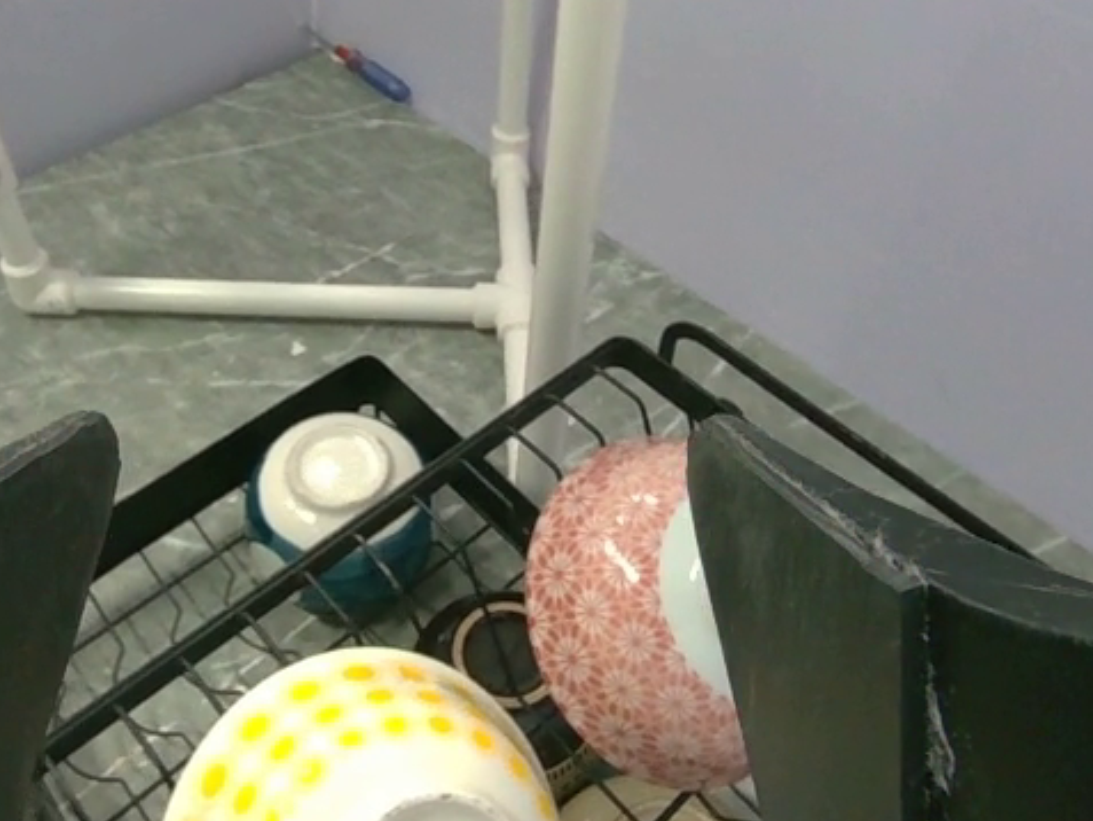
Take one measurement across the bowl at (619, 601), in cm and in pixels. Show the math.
Actual size ≈ 10.2 cm
Opposite edges: (592, 456), (654, 783)
Apparent size = √((654 − 592)² + (783 − 456)²) = 333 px
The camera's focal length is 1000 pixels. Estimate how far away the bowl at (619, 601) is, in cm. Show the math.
Distance from the camera = focal length × actual size / apparent size = 1000 × 10.2 / 333 = 30.6 cm
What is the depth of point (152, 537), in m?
0.586
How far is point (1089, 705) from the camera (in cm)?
5.7
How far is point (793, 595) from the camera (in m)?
0.105
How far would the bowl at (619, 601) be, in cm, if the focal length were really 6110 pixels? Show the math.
Distance from the camera = focal length × actual size / apparent size = 6110 × 10.2 / 333 = 187.2 cm
